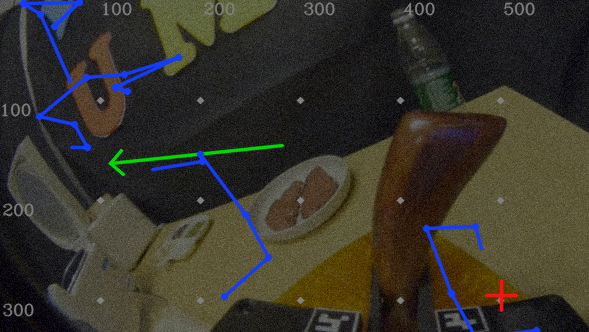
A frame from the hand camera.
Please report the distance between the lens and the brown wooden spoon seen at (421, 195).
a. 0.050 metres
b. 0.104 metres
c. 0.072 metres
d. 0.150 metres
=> c. 0.072 metres
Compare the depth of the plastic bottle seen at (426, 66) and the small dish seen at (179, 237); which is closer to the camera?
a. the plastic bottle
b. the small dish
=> a. the plastic bottle
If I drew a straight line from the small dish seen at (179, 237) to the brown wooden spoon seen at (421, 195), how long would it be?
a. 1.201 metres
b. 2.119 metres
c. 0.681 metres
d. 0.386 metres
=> c. 0.681 metres
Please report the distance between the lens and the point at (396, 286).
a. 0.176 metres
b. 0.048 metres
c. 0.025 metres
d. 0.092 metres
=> d. 0.092 metres
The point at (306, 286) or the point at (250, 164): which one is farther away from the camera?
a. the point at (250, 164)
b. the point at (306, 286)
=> a. the point at (250, 164)
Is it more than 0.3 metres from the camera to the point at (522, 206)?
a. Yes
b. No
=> b. No
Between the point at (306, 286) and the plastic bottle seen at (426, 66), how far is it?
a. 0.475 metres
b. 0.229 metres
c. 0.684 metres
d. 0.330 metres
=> d. 0.330 metres
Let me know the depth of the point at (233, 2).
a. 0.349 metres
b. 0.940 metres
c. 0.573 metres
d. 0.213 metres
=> c. 0.573 metres
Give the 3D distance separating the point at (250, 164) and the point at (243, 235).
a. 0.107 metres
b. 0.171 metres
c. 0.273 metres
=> c. 0.273 metres
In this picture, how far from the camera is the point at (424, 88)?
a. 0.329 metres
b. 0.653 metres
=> a. 0.329 metres
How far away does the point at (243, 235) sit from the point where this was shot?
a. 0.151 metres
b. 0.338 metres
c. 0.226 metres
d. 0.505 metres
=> d. 0.505 metres
